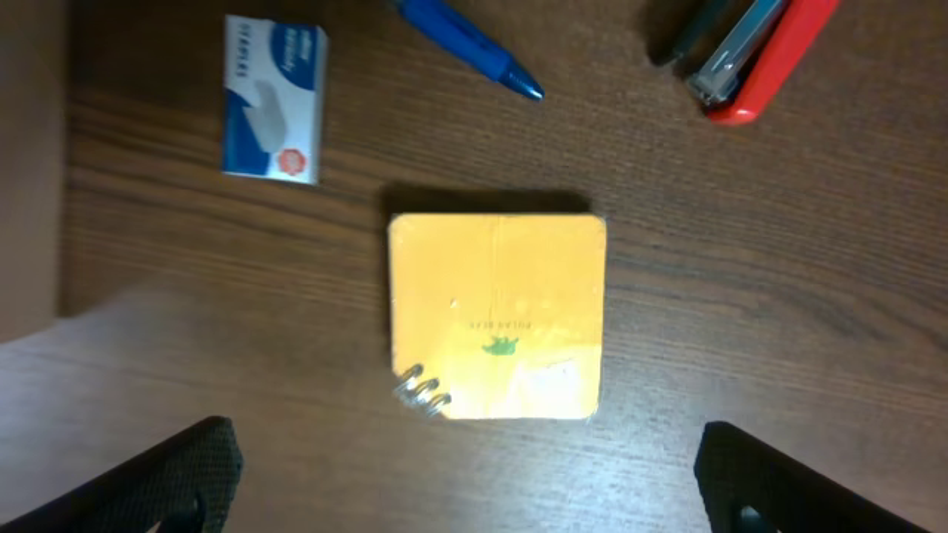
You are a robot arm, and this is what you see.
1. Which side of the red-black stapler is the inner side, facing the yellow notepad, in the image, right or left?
Left.
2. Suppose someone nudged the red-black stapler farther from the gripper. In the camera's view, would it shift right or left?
Right.
